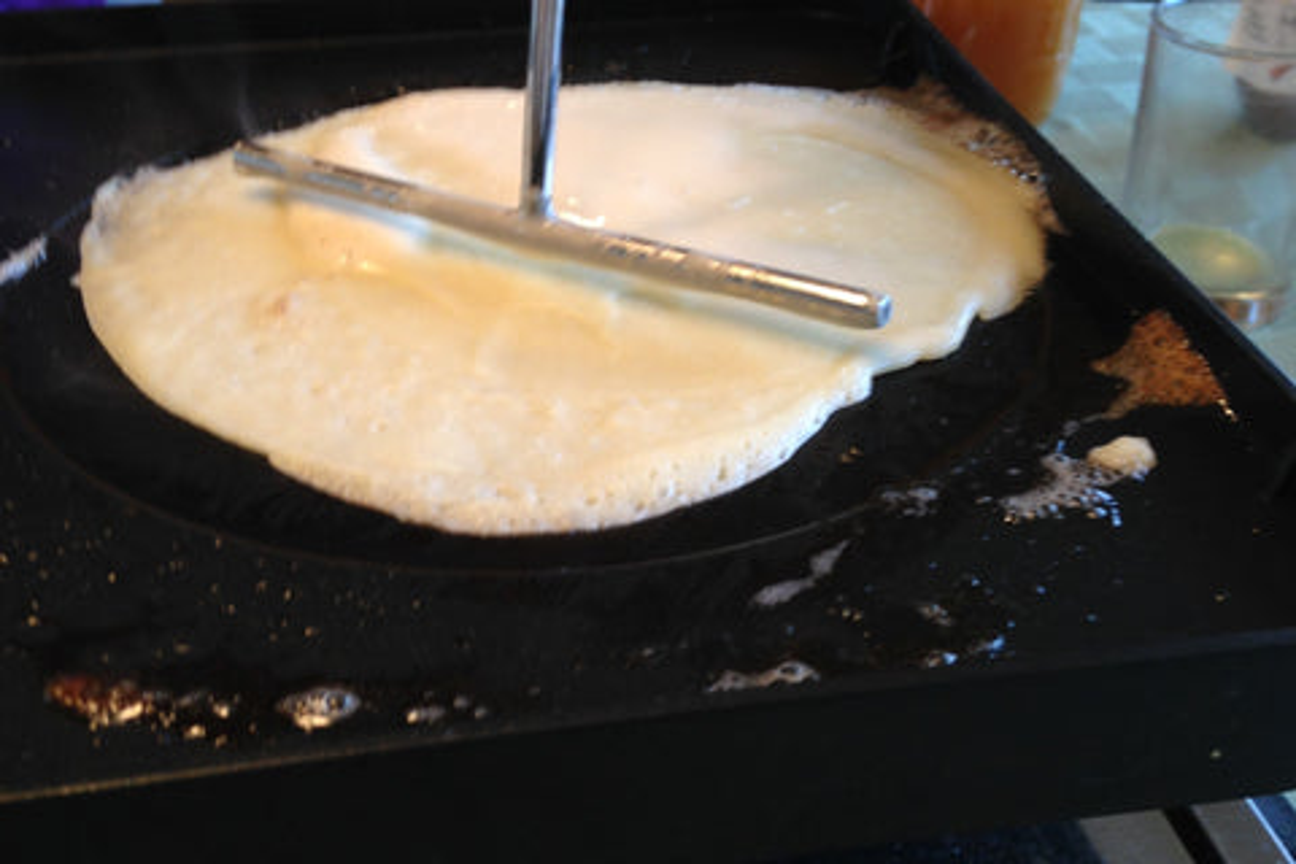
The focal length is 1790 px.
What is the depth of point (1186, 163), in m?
0.581
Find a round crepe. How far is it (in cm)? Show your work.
Position in the image: (549, 336)
Edges: (103, 344), (1035, 247)
Apparent span = √((1035 - 103)² + (344 - 247)²) = 937 px
Physical span ≈ 27.0 cm
Depth = focal length · physical span / apparent span = 1790 · 27.0 / 937 = 51.6 cm
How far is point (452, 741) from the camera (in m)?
0.367
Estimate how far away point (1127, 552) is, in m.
0.428
